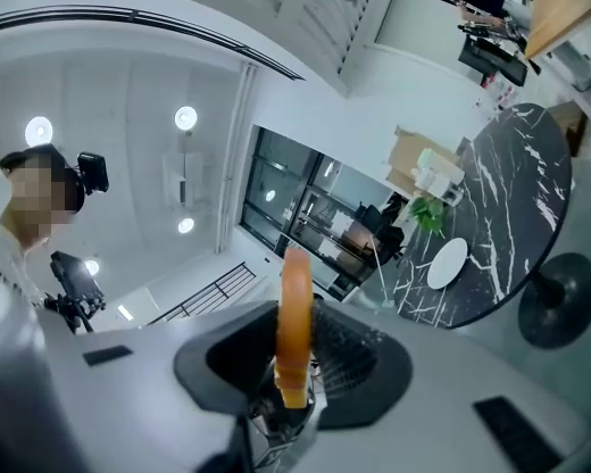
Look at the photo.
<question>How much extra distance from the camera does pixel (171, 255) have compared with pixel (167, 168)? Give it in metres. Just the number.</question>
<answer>2.00</answer>
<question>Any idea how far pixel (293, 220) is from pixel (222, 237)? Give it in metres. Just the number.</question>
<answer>2.83</answer>
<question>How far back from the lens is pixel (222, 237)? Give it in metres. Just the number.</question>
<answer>5.85</answer>
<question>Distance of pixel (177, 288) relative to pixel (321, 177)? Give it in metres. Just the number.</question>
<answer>5.56</answer>
